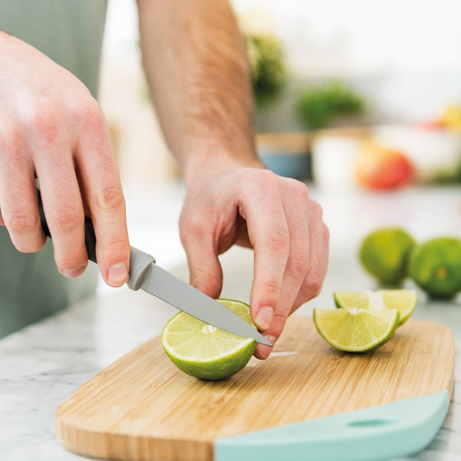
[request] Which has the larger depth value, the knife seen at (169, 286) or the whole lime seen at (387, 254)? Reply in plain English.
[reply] When the knife seen at (169, 286) and the whole lime seen at (387, 254) are compared by camera distance, the farther is the whole lime.
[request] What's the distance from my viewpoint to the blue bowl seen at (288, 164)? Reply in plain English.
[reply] Measured from the camera, the blue bowl seen at (288, 164) is 5.6 feet away.
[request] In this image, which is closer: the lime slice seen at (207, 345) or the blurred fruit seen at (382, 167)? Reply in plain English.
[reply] When the lime slice seen at (207, 345) and the blurred fruit seen at (382, 167) are compared by distance to the camera, the closer is the lime slice.
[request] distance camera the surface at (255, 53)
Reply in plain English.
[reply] Relative to the camera, the surface at (255, 53) sits at a depth of 6.2 feet.
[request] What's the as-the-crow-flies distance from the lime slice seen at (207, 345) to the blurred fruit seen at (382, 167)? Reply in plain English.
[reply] The vector from the lime slice seen at (207, 345) to the blurred fruit seen at (382, 167) has a length of 3.4 feet.
